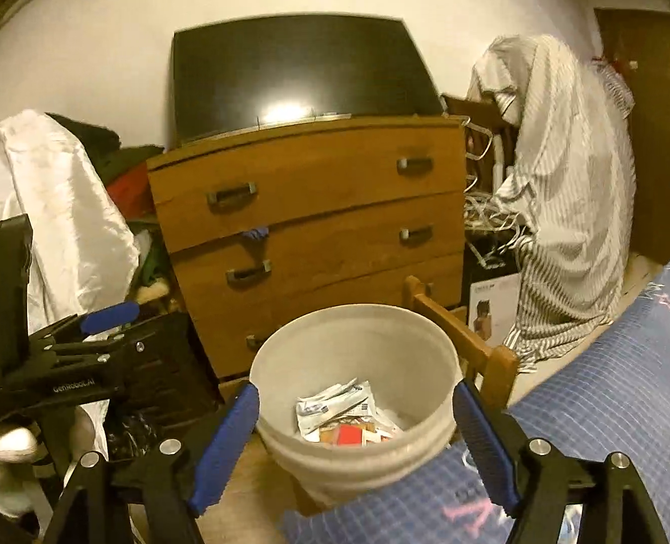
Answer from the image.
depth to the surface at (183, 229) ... 23.0 inches.
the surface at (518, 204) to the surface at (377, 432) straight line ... 36.6 inches.
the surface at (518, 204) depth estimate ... 37.0 inches.
